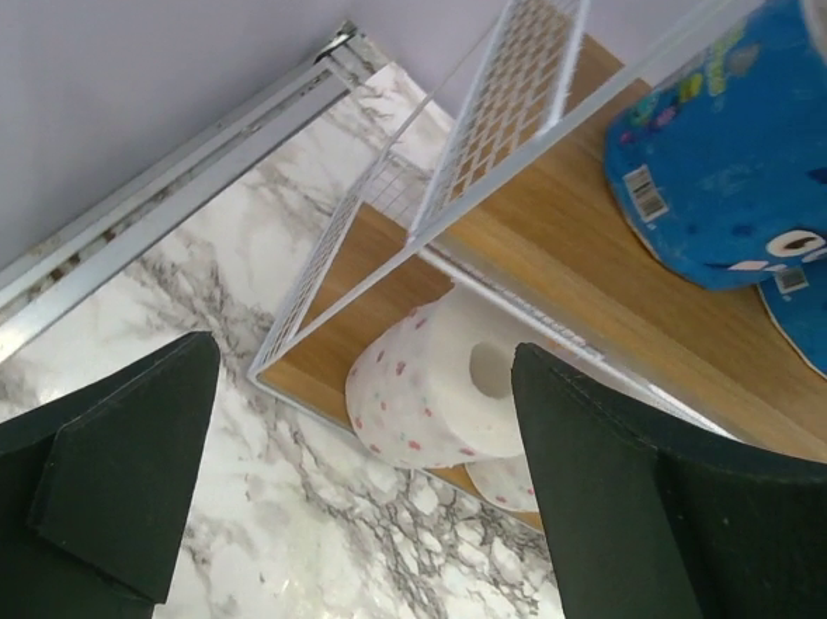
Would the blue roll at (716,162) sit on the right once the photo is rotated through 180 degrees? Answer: No
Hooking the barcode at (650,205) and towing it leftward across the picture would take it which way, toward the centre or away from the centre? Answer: Toward the centre
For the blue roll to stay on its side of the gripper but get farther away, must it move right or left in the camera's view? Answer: Right
